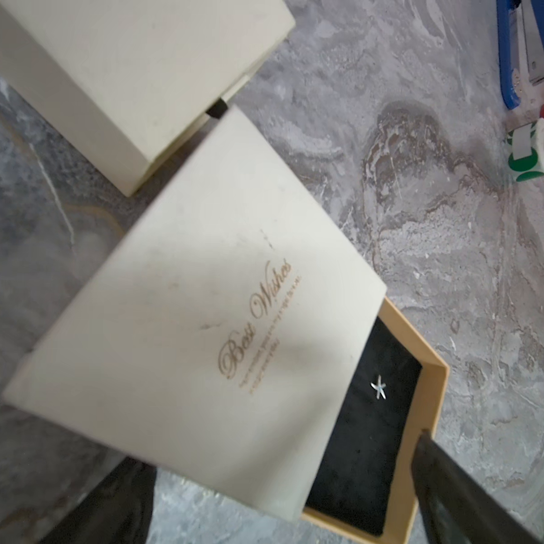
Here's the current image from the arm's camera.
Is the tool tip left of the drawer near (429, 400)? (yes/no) Yes.
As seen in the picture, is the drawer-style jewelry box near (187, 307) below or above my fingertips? Above.
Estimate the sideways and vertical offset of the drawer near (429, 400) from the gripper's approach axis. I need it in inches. Right: 3.0 in; down: 1.5 in.
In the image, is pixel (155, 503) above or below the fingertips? Below.
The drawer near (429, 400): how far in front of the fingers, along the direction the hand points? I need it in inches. 2.1 in.
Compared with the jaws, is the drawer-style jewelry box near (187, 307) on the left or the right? Left.
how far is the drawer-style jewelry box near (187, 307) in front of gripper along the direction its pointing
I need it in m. 0.006 m.
